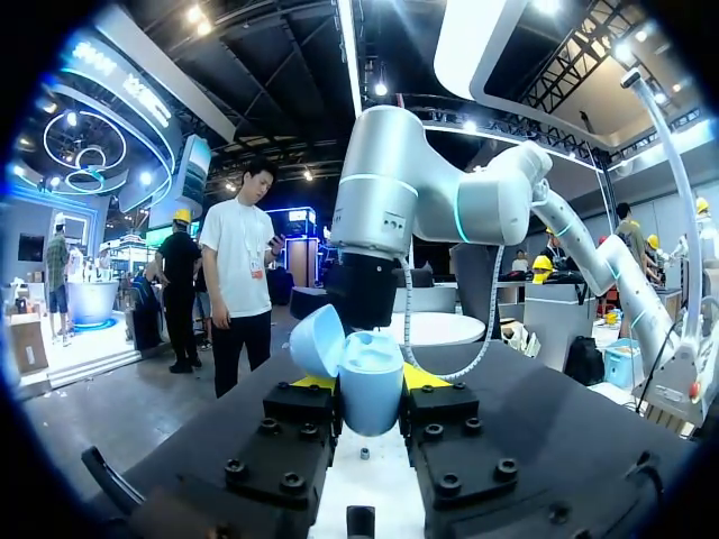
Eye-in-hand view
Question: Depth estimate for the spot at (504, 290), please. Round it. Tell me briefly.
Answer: Somewhere near 2.4 m.

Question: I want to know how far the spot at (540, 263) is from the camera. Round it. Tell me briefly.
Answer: 1.7 m.

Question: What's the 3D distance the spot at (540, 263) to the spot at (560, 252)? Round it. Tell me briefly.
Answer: I'd say 0.7 m.

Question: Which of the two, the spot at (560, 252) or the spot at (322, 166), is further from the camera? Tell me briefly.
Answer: The spot at (322, 166), by depth.

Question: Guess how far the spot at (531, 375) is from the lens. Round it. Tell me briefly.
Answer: Close to 0.4 m.

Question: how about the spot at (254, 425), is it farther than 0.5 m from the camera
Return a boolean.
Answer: false

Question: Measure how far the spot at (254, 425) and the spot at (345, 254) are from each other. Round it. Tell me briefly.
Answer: Around 0.3 m.

